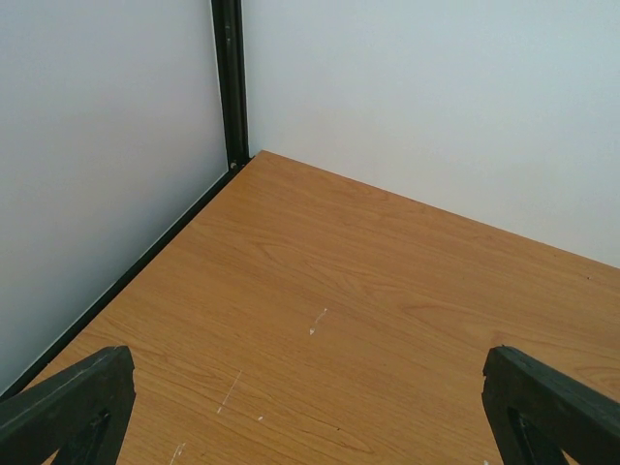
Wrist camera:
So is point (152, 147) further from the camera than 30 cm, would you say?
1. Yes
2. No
1.
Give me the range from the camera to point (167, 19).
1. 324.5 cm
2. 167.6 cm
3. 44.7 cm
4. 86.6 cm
3.
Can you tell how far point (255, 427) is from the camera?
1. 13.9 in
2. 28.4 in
1.
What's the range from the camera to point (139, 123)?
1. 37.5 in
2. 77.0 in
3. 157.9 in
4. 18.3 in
4.
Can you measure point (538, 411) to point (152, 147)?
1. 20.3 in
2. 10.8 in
1.
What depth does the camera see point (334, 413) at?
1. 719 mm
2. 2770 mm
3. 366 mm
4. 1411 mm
3.
